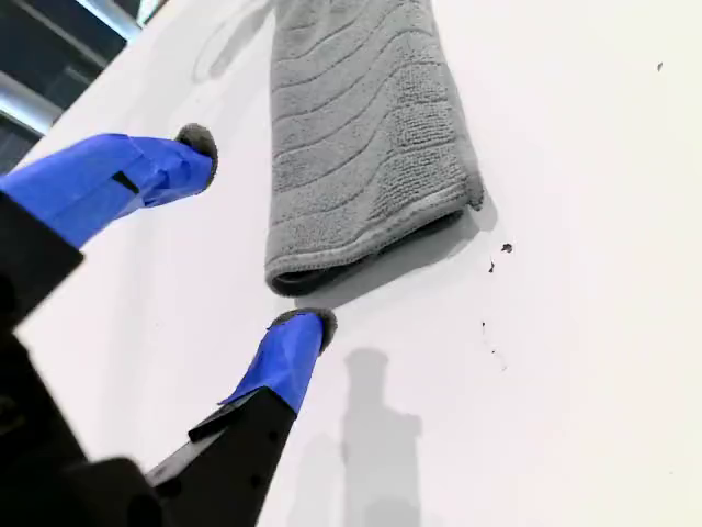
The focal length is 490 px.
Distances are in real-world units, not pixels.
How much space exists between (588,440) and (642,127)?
93 millimetres

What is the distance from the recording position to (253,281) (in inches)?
9.37

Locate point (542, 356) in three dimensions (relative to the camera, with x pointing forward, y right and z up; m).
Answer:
(0.144, 0.054, -0.027)

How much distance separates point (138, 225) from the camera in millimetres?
318

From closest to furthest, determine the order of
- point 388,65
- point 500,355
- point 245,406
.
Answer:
point 245,406 → point 500,355 → point 388,65

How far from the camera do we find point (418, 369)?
0.166 m

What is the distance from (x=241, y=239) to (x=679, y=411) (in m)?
0.197

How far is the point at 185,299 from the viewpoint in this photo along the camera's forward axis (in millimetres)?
261

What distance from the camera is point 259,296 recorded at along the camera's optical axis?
23.1cm

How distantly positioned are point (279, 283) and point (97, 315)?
6.35 inches

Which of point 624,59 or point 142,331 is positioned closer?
point 624,59

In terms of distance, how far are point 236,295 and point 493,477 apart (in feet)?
0.476

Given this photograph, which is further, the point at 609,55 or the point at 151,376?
the point at 151,376

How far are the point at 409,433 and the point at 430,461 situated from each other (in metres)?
0.011

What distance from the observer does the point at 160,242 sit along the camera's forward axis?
0.294 m

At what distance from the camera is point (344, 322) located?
19.2cm

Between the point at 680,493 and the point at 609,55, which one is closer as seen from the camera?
the point at 680,493

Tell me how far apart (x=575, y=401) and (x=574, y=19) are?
0.433 ft

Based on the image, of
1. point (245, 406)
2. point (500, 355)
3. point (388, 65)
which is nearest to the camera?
point (245, 406)

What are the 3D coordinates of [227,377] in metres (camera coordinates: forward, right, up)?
(0.222, -0.057, -0.051)

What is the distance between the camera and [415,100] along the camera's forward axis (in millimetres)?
202

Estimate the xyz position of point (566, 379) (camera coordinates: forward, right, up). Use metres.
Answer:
(0.138, 0.059, -0.032)

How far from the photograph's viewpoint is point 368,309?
187 mm
